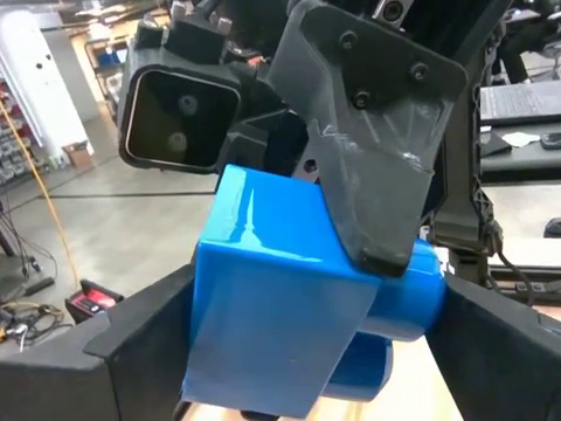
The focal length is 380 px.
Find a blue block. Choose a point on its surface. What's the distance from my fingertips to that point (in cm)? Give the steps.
Where the fingertips would meet: at (310, 280), depth ≈ 11.0 cm
Blue block: at (286, 302), depth ≈ 8.3 cm
Forward = object depth - fingertip depth = 8.3 - 11.0 = -2.7 cm
Right of the fingertips ≈ -0.8 cm
Down from the fingertips ≈ 0.0 cm
Distance = √(forward² + right² + down²) = √((-2.7)² + (-0.8)² + 0.0²) = 2.8 cm
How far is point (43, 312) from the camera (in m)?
2.418
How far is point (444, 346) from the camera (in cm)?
9.1
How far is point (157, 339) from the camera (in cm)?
7.7
